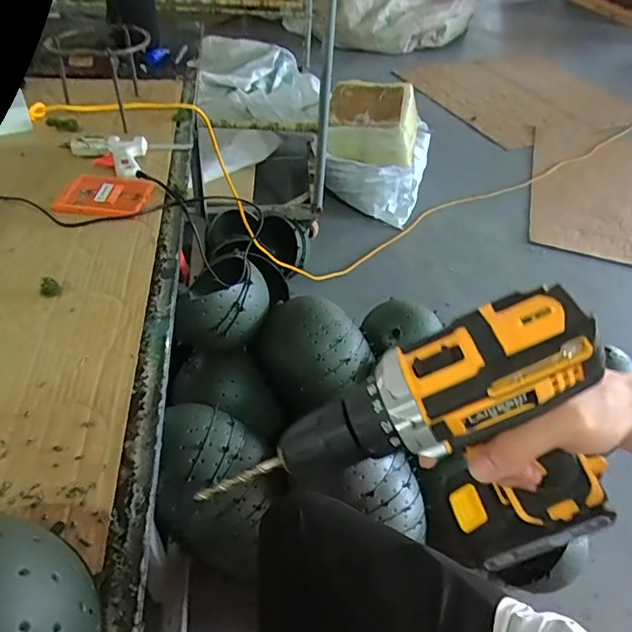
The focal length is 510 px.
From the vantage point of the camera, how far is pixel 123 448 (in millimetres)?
474

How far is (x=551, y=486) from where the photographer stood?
0.352m

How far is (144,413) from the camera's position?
1.643 ft

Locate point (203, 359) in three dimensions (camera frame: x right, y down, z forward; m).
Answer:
(-0.242, 0.094, 1.094)

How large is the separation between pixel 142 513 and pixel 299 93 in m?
2.549

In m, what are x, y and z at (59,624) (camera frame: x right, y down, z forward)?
(-0.162, 0.195, 0.323)

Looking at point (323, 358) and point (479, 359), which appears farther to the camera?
point (323, 358)

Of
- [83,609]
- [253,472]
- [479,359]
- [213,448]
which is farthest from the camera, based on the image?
[213,448]

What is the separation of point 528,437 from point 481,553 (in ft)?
0.449

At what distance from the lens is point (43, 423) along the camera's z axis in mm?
486

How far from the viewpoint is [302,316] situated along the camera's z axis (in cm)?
105.6

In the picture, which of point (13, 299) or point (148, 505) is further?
point (13, 299)

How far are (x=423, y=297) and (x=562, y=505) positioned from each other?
152.8cm

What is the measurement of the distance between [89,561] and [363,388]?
277 mm

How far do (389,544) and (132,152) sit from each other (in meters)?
0.723

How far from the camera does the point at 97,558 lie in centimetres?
40.4

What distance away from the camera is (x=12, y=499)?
43.3 cm

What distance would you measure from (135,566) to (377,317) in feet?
2.831

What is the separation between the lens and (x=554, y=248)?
2.017 metres

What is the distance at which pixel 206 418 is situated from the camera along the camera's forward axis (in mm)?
911

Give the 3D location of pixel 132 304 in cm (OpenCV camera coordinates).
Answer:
(-21.9, -1.3, 60.8)

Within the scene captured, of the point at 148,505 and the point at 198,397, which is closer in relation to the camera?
the point at 148,505

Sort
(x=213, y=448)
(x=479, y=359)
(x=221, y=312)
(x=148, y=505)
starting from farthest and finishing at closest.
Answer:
1. (x=221, y=312)
2. (x=213, y=448)
3. (x=148, y=505)
4. (x=479, y=359)
